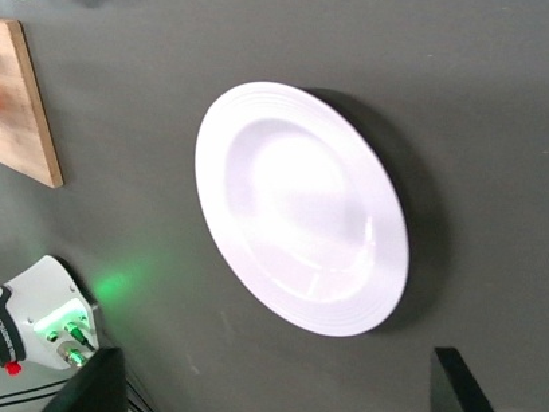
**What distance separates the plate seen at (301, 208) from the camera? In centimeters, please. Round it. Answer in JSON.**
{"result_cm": 44}

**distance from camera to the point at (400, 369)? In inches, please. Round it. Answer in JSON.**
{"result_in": 18}

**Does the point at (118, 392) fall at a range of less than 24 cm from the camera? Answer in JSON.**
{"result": true}

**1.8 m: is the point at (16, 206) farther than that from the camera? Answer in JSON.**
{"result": false}

